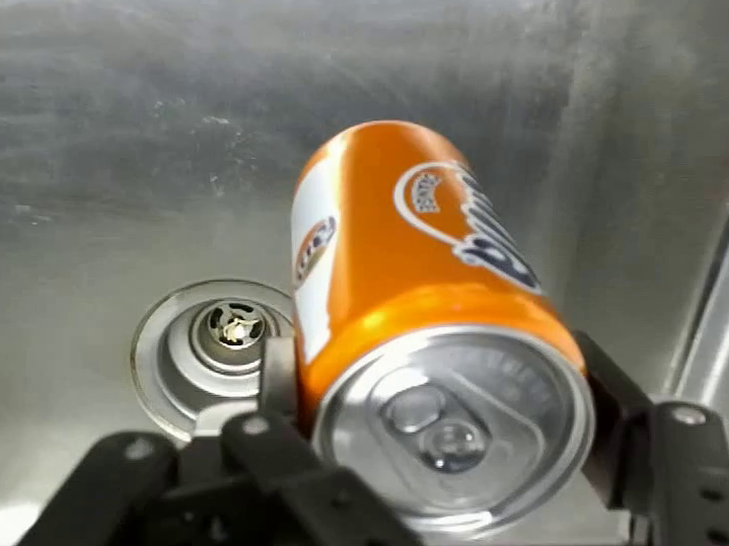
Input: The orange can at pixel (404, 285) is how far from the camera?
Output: Around 139 millimetres.
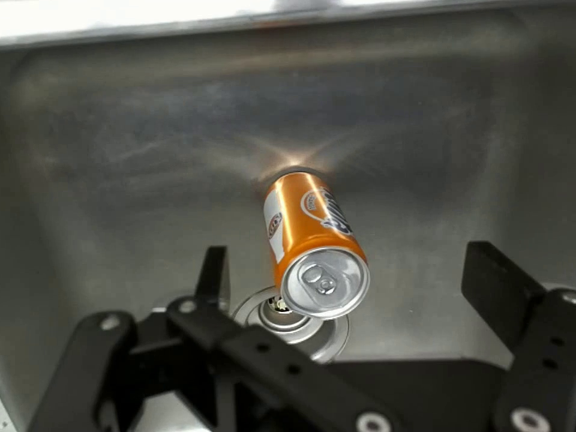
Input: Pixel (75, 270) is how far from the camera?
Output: Around 340 millimetres.
